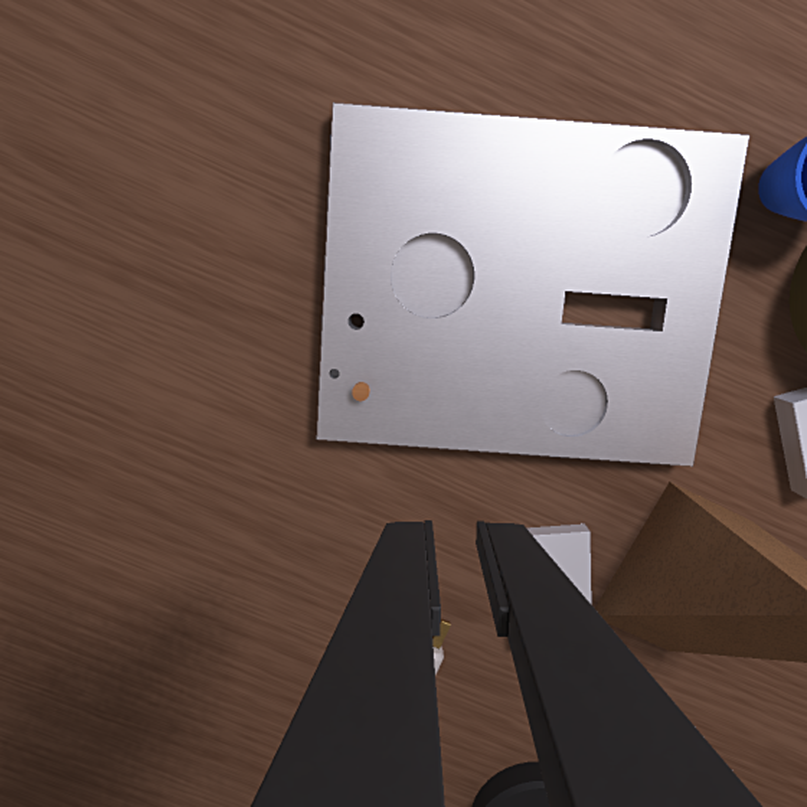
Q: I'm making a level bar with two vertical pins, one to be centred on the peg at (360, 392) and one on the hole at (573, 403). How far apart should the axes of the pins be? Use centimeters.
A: roughly 12.1 centimeters
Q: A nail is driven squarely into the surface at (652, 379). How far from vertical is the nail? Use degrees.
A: roughly 0°
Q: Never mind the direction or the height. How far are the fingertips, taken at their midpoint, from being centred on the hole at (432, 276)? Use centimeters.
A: roughly 4.6 centimeters
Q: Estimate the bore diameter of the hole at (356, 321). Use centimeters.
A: roughly 0.9 centimeters
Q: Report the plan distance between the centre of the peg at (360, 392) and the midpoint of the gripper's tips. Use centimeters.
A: roughly 3.8 centimeters
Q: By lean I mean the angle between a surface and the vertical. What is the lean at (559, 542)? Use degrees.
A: roughly 89°
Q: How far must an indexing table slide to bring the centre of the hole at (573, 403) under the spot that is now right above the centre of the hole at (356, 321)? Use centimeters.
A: roughly 13.2 centimeters
